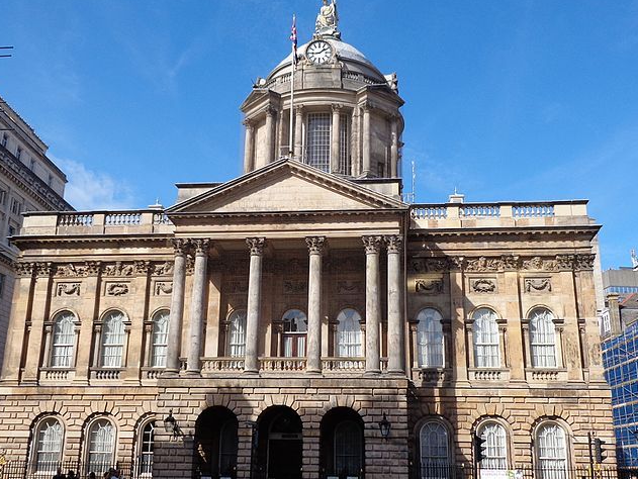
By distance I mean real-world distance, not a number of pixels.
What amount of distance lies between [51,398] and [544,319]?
78.7 ft

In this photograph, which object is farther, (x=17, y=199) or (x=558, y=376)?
(x=17, y=199)

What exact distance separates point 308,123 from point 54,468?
2395 cm

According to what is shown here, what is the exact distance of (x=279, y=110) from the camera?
45600 mm

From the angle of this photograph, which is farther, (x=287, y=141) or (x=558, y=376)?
(x=287, y=141)

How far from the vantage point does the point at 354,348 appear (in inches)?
1397

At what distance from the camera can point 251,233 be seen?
1347 inches

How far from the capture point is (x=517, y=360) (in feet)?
113

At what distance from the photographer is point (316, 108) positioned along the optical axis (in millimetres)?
45112

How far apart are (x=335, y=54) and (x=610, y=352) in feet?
133

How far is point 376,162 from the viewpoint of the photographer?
44.8m

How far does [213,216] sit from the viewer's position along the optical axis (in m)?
34.4

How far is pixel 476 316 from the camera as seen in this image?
117ft

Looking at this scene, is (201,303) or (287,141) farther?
(287,141)

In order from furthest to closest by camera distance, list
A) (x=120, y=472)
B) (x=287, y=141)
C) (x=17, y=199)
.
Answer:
(x=17, y=199) → (x=287, y=141) → (x=120, y=472)

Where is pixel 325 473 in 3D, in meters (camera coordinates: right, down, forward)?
(0.27, 10.41, 32.96)

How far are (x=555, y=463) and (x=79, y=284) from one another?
80.8 ft

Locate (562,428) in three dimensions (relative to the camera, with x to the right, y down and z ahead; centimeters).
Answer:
(1095, 852, 3338)

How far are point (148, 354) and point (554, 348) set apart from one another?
767 inches

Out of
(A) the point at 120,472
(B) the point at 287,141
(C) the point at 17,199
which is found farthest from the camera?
(C) the point at 17,199

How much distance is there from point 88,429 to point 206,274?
9.60 m

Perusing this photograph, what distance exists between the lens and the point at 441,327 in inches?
1399

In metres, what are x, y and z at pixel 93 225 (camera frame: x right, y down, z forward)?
(-11.83, -0.72, 38.99)
